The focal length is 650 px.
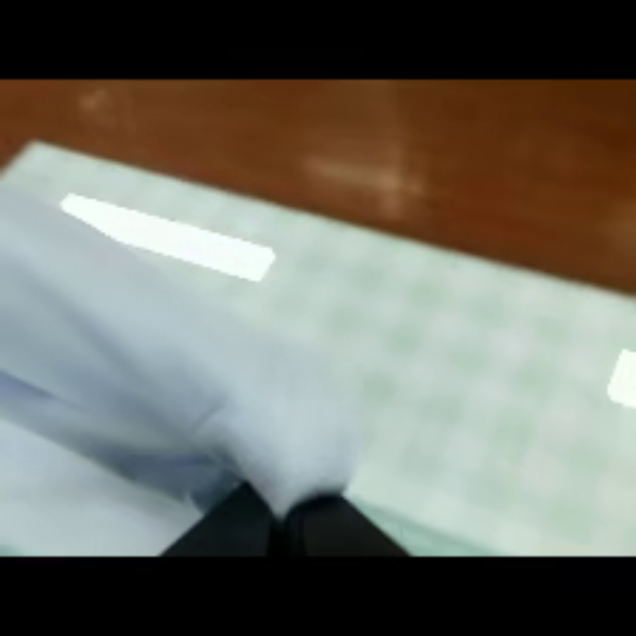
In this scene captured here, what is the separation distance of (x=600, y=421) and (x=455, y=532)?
0.652ft

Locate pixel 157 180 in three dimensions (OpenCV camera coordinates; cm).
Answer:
(-17.6, -25.8, 96.8)

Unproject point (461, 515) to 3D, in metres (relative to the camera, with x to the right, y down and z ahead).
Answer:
(0.186, 0.163, 0.655)

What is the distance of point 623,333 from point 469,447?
0.230 m

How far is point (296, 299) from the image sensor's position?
2.704 feet

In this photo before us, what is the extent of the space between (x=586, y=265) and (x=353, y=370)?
0.317 meters

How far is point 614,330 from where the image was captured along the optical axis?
0.746 metres

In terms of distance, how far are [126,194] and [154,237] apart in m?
0.102

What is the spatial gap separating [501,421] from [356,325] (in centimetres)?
20.2

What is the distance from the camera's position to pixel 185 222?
917 mm

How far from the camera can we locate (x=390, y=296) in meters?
0.809

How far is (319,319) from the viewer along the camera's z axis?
80.4 centimetres

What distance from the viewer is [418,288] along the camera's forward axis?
0.811 m

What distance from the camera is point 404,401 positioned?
2.396 ft

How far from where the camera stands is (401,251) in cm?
84.5

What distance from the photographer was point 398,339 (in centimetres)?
77.4

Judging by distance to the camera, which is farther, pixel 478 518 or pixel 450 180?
pixel 450 180

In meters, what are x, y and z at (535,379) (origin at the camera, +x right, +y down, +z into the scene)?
(0.287, 0.029, 0.722)

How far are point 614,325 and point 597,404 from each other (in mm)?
112
